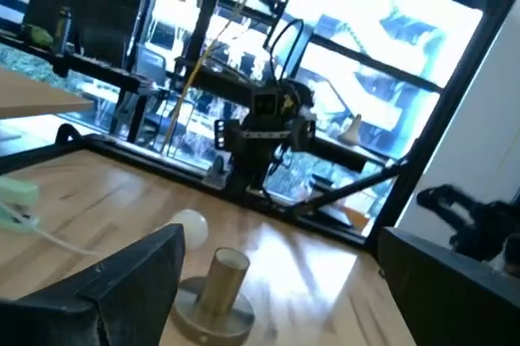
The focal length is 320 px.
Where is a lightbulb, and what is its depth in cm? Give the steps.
Location: (194, 234)
Edge pixels: (179, 211), (202, 242)
Size in the image = √((202 - 179)² + (242 - 211)²) = 39 px
Real size ≈ 5.9 cm
Distance = focal length × real size / size in the image = 320 × 5.9 / 39 = 48.4 cm
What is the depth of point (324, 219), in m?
0.856
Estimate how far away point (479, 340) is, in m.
0.064
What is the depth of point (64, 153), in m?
0.679
